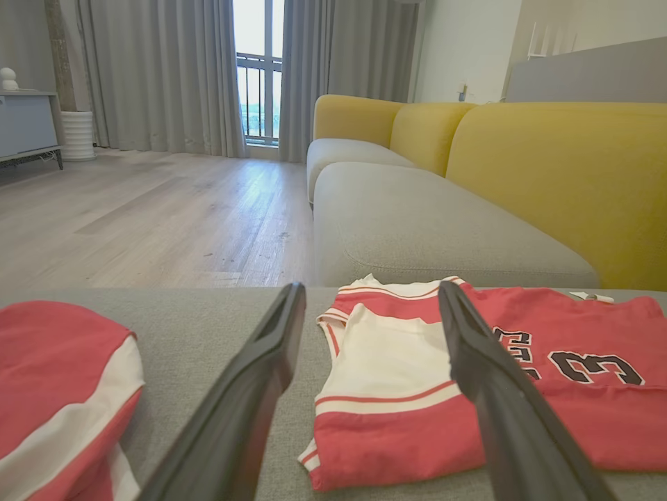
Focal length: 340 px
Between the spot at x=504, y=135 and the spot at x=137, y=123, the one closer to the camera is the spot at x=504, y=135.
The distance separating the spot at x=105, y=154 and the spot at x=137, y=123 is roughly 0.44 m.
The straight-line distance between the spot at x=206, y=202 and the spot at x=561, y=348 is 2.00 m.
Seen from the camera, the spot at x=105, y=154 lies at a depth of 3.18 m.
